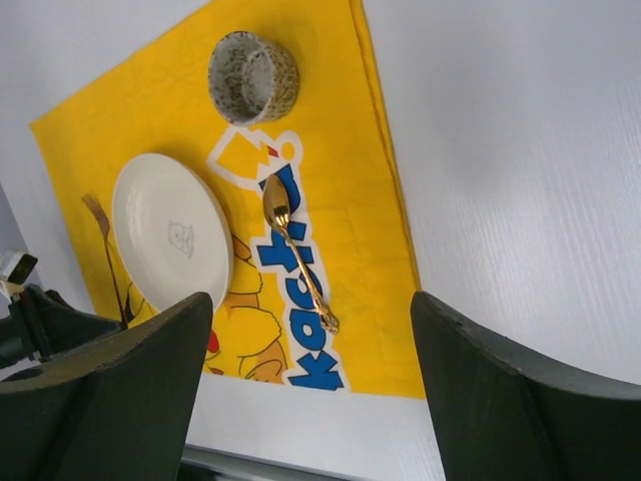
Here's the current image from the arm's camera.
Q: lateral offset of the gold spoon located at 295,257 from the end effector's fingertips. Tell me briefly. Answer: My estimate is 19 mm to the left.
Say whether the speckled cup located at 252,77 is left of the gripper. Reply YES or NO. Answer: YES
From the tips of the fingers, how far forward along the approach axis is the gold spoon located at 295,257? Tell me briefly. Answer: That'd be 155 mm.
